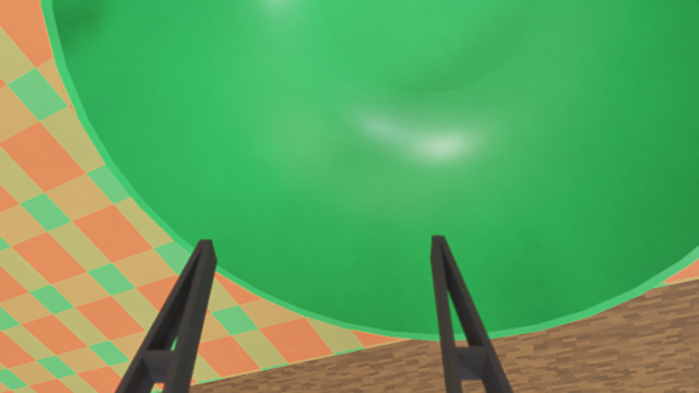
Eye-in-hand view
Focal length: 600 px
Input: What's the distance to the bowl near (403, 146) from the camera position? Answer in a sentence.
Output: In this image, the depth of the bowl near (403, 146) is roughly 0.219 metres.
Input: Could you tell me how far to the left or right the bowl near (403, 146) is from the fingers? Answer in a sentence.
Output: Seen from the wrist camera, the bowl near (403, 146) is offset from the fingertips by 0.025 metres to the right.
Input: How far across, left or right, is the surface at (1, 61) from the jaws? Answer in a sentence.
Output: In the left-right direction, the surface at (1, 61) is displaced from the claw by 0.138 metres to the left.
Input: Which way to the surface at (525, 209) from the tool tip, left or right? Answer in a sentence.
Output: Relative to the end effector, the surface at (525, 209) falls on the right.
